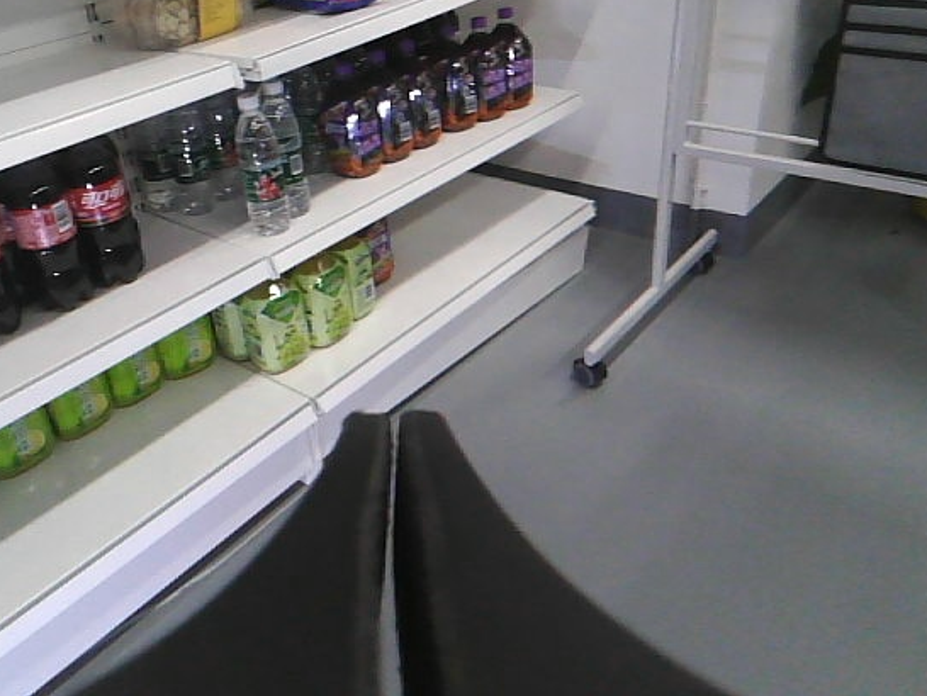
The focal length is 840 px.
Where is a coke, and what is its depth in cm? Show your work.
Location: (111, 246)
Endpoints: (75, 219), (129, 205)
Span in pixels = √((129 − 75)² + (219 − 205)²) = 56 px
True span ≈ 7.4 cm
Distance from the camera = focal length × true span / span in pixels = 840 × 7.4 / 56 = 111.0 cm
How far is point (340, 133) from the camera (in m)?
1.456
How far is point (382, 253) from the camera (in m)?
1.608
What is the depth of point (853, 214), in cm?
211.3
